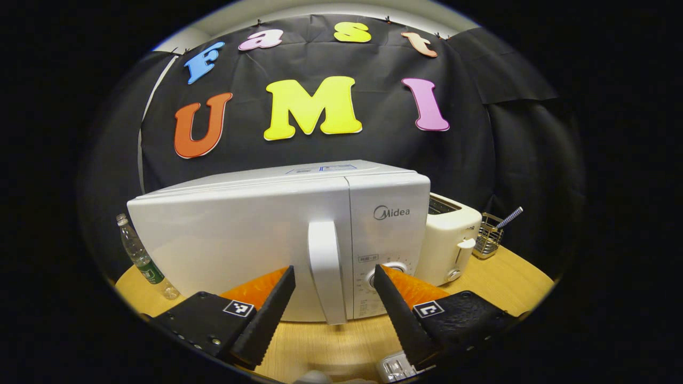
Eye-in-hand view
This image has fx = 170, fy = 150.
Q: camera-to-spot at (456,122) minus camera-to-spot at (243,279)? Answer in a sentence.
A: The spot at (456,122) sits 16.8 inches further back.
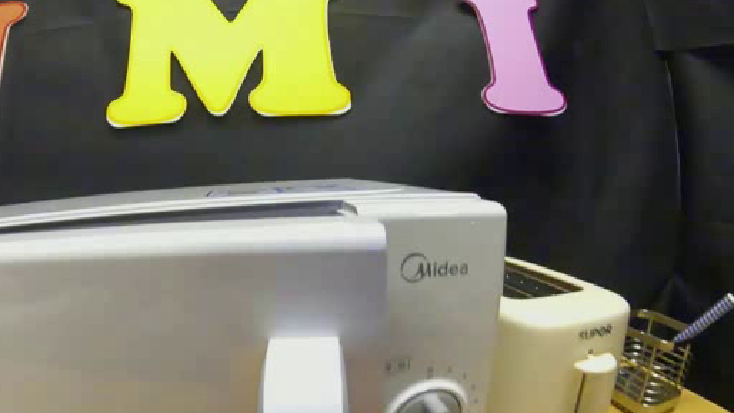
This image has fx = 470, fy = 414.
Q: camera-to-spot at (614,365) minus camera-to-spot at (352,262)? Answer in a sentence.
A: The spot at (614,365) sits 5.8 inches further back.
